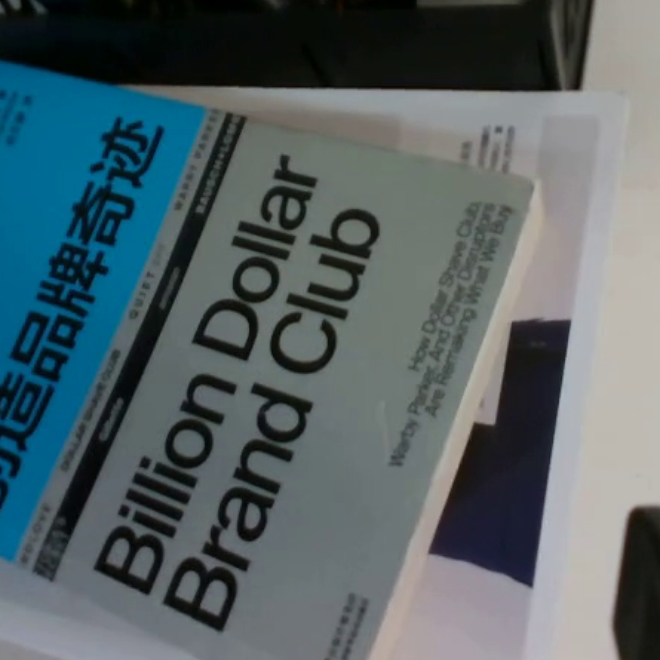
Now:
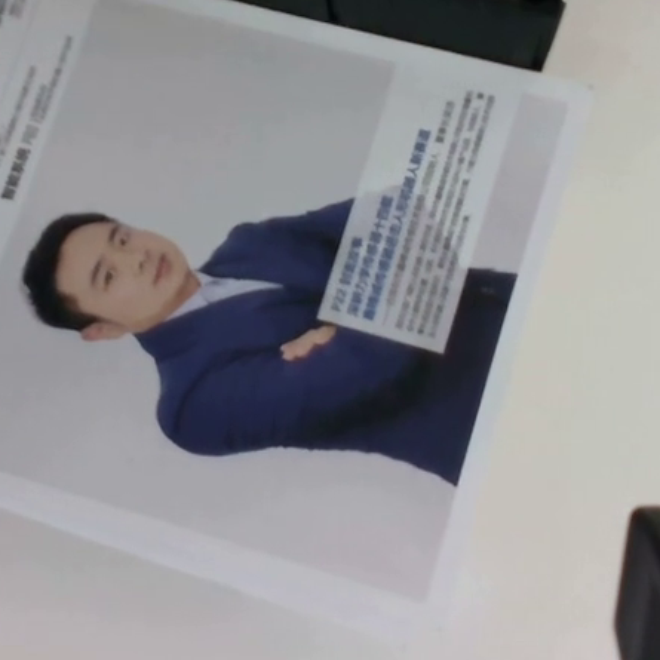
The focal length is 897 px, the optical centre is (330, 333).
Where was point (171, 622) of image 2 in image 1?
out of view
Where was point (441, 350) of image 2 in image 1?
[492, 422]
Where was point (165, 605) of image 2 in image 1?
out of view
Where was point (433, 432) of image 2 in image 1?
[496, 522]
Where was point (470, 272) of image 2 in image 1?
[515, 324]
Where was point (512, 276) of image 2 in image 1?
[564, 324]
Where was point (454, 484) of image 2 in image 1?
[529, 585]
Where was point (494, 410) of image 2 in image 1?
[567, 486]
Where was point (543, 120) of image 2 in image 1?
[575, 141]
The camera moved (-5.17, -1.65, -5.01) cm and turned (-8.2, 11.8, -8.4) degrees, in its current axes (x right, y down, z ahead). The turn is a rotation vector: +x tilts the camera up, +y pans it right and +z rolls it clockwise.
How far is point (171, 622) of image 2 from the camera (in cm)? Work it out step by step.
In image 1: out of view, so can't triangulate
Estimated depth ≈ 36.8 cm
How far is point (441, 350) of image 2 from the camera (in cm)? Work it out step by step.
In image 1: (492, 422)
Lens distortion: small
Without the rotation = (492, 422) rotated by (8.2, -11.8, 8.4) degrees = (300, 302)
Shift in x = 300 − 441 = -141 px
Pixels from centre = 300 − 330 = -30 px
Depth = (focal length × move right − pixels from centre × move ahead) / shift = (897 × (-5.17) − (-30) × (-5.01)) / (-141) = (-4637.49 − 150.3) / (-141) = -4787.79 / (-141) = 34.0 cm
